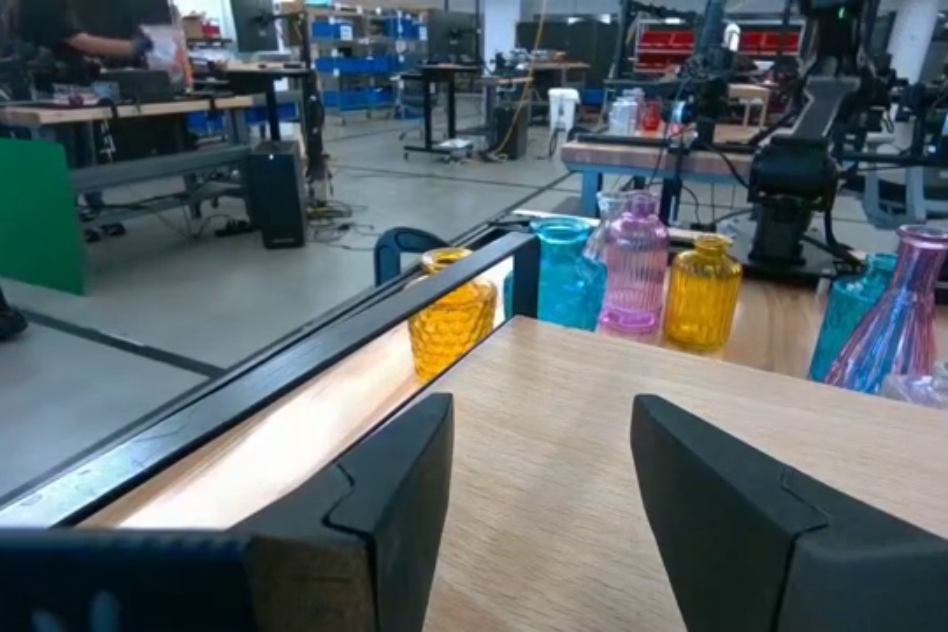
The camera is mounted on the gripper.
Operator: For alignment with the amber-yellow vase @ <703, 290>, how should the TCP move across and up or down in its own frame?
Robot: Right: 170 millimetres, down: 92 millimetres
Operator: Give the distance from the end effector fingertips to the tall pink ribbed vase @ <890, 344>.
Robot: About 364 millimetres
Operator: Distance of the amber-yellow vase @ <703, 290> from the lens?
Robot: About 505 millimetres
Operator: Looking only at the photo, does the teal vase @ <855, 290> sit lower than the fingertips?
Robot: No
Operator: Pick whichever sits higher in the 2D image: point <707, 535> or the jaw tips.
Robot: The jaw tips
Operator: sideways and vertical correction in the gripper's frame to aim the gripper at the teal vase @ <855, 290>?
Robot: Right: 264 millimetres, down: 71 millimetres
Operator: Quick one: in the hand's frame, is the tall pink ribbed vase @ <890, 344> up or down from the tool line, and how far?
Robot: Down: 87 millimetres
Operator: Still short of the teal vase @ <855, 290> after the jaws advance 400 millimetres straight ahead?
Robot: No
